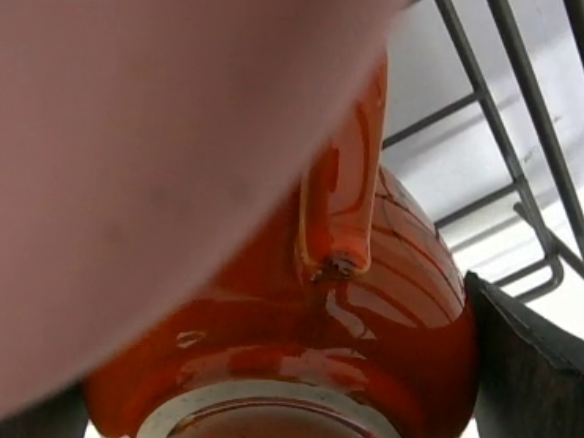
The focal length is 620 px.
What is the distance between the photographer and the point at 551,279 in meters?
0.219

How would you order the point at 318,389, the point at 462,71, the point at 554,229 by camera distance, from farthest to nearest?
1. the point at 554,229
2. the point at 462,71
3. the point at 318,389

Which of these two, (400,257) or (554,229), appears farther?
(554,229)

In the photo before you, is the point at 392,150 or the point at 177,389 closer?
the point at 177,389

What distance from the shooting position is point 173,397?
107 mm

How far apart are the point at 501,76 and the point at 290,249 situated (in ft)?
0.345

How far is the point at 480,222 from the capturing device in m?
0.204

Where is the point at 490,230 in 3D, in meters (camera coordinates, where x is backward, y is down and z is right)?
(-0.206, 0.004, 0.066)

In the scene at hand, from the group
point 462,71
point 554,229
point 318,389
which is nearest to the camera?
point 318,389

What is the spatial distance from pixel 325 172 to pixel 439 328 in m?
0.036

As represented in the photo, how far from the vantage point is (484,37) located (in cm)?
17.0

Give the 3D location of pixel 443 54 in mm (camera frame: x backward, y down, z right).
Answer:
(-172, -46, 42)

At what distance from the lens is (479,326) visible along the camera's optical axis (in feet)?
0.409

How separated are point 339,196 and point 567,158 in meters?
0.127

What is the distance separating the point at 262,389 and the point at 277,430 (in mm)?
12

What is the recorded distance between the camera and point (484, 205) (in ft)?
0.658

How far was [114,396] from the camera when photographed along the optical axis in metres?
0.113

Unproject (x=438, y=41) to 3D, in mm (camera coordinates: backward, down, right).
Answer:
(-170, -49, 41)

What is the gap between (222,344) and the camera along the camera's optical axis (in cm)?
10.2

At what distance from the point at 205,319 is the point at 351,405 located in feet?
0.093

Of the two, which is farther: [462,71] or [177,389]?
[462,71]

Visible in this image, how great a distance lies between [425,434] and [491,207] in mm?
109

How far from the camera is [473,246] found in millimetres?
209
